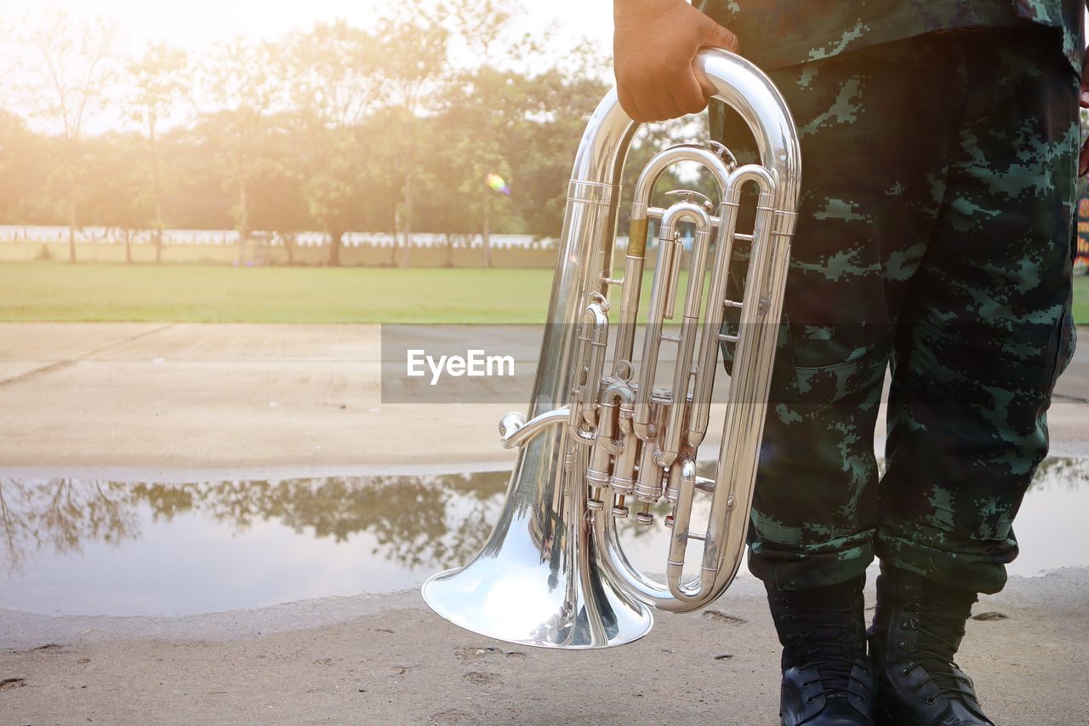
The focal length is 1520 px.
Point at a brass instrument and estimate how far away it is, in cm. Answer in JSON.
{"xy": [623, 403], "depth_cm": 161.3}
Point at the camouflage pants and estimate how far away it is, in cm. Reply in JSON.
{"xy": [917, 306], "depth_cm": 158.8}
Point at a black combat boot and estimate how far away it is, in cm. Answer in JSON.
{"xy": [921, 653], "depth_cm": 160.6}
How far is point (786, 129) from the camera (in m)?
1.50
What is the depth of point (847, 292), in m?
1.53
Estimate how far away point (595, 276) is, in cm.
173.3
